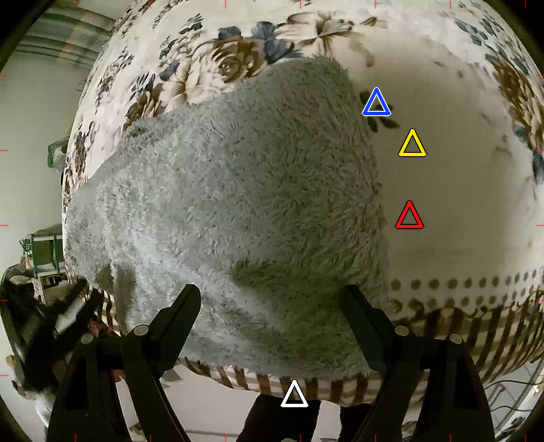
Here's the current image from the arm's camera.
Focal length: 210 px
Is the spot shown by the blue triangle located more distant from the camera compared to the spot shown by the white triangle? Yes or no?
no
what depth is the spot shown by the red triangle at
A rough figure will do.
approx. 149 millimetres
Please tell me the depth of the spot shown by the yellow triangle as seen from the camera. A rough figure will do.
approx. 142 millimetres
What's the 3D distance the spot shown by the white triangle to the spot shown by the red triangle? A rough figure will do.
approx. 238 millimetres
